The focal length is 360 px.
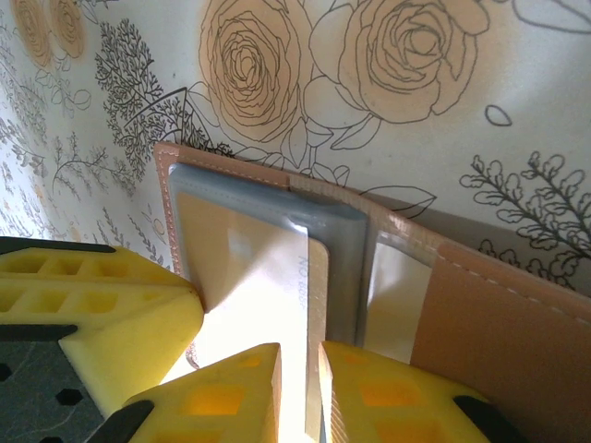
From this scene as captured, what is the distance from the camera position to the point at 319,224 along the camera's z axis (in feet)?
0.284

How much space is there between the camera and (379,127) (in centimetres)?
7.4

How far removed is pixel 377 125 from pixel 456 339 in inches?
1.83

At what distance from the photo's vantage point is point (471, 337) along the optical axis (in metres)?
0.071

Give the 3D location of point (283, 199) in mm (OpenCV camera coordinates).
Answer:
(-4, -6, 93)

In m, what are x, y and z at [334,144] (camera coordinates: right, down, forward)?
(0.008, -0.017, 0.082)

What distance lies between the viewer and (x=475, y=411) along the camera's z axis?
2.29 inches

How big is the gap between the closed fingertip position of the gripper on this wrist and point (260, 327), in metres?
0.027

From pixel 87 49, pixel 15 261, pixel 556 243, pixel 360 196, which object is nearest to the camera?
pixel 556 243

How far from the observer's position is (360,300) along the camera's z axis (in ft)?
0.308

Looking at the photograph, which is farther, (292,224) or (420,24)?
(292,224)

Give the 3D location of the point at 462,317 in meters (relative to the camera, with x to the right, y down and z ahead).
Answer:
(0.033, 0.019, 0.071)

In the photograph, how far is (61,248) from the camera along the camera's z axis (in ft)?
0.398

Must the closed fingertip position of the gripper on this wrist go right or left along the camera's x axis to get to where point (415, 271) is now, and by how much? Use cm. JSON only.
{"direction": "right", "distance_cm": 2.5}

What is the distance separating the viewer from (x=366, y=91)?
0.239 ft

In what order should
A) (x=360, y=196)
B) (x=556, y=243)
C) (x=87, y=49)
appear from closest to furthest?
(x=556, y=243)
(x=360, y=196)
(x=87, y=49)

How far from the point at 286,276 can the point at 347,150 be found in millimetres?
39

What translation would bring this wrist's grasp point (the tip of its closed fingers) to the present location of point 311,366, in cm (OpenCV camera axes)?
(0.3, 0.8, 1.4)

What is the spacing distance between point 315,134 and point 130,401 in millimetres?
66

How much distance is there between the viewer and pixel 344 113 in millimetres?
78

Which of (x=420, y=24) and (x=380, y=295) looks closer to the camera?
(x=420, y=24)

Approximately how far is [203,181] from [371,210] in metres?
0.055

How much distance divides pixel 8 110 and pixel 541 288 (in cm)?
31.0

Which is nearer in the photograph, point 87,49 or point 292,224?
point 292,224

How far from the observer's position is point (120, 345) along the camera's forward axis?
0.312 feet

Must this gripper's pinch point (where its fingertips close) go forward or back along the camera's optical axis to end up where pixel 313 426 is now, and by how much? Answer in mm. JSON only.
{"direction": "forward", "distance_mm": 21}

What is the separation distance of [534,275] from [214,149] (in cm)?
8.9
